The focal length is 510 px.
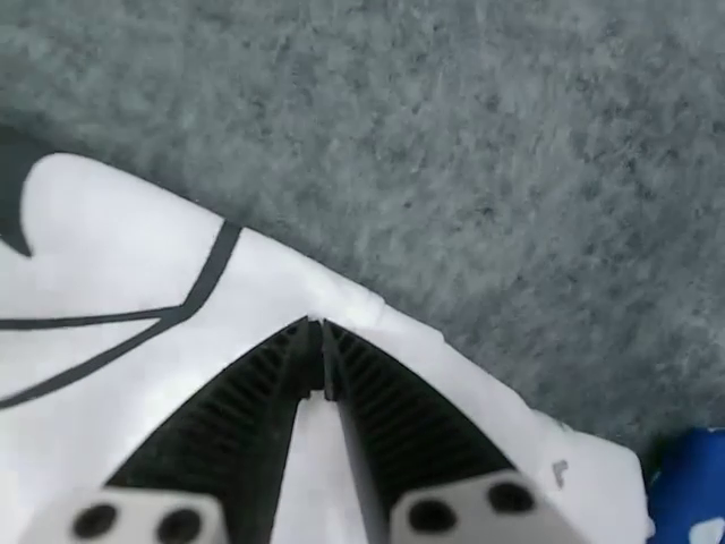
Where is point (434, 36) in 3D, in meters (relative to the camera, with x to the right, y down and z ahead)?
(0.018, -0.053, 0.120)

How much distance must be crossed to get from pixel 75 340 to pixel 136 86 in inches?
2.30

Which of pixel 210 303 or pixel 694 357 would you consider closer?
pixel 210 303

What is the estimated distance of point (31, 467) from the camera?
123mm

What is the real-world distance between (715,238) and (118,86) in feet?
0.503

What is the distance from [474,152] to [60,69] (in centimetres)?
9.5

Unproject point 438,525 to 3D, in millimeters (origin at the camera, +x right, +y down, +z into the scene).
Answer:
(12, 37, 74)

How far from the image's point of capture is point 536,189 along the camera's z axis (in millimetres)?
129

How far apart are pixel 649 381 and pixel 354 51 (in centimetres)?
11.7

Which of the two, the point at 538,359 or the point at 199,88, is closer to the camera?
the point at 199,88

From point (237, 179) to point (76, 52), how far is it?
0.140ft

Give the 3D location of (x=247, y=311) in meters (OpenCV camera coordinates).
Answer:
(-0.025, 0.011, 0.119)

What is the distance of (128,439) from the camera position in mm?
123

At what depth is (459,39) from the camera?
0.396 feet

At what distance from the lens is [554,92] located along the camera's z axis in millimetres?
126

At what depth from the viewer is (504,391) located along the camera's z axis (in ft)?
0.432

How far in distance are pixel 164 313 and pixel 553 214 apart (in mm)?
97

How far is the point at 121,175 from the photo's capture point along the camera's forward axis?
112mm

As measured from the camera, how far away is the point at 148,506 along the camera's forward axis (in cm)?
7.4

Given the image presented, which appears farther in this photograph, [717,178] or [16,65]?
[717,178]

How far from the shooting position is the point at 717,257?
139 mm
